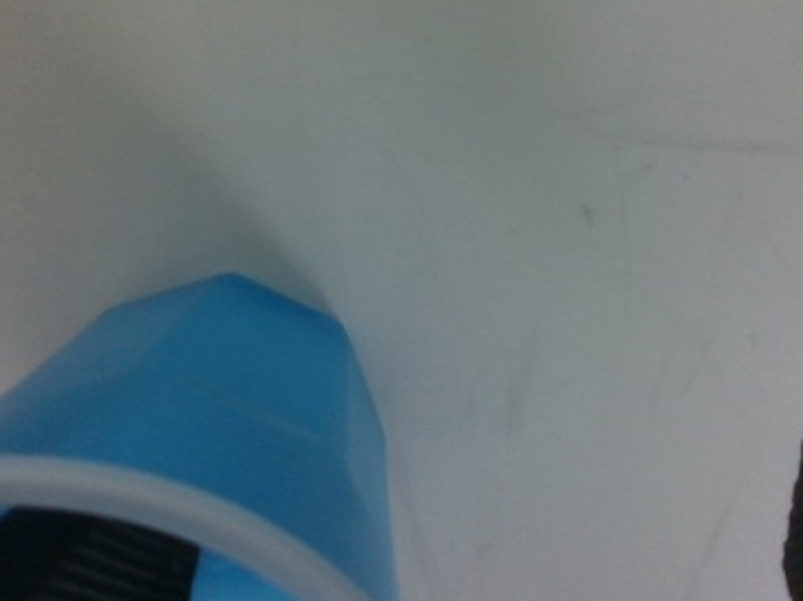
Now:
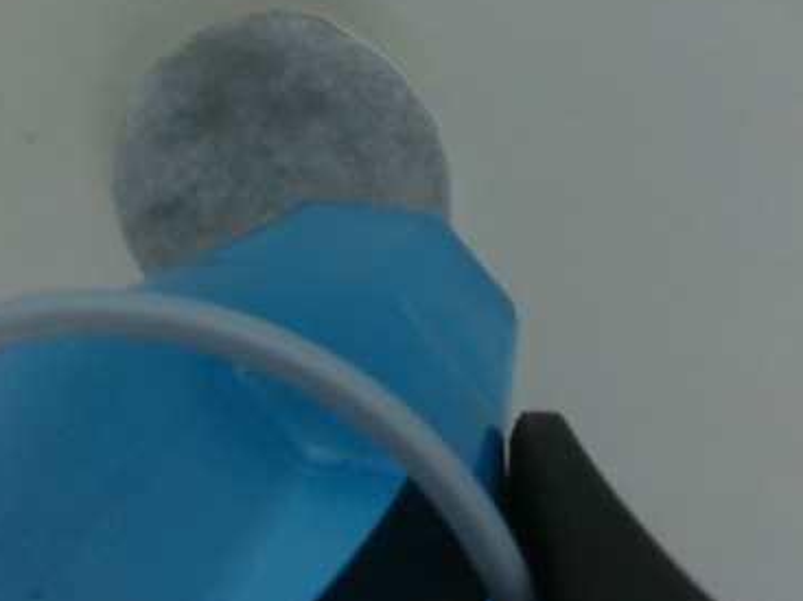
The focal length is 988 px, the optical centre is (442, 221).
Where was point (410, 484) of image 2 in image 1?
on the gripper
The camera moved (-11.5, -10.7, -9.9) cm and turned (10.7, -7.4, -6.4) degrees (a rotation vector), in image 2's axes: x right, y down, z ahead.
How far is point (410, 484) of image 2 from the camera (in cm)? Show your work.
Match in image 1: it moves with the camera, so can't triangulate
Estimated depth ≈ 9.8 cm
